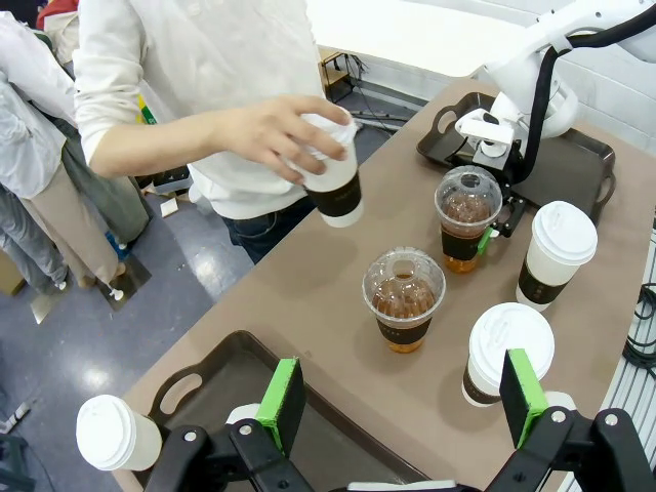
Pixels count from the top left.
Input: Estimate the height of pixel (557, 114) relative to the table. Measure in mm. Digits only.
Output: 220
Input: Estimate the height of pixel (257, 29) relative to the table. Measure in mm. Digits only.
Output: 325
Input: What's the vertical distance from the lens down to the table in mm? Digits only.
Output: 502
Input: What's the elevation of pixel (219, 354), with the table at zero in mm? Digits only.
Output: 19
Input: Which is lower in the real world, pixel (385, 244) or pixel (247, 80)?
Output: pixel (385, 244)
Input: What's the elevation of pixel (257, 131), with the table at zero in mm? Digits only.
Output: 302
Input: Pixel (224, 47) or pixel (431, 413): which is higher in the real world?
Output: pixel (224, 47)
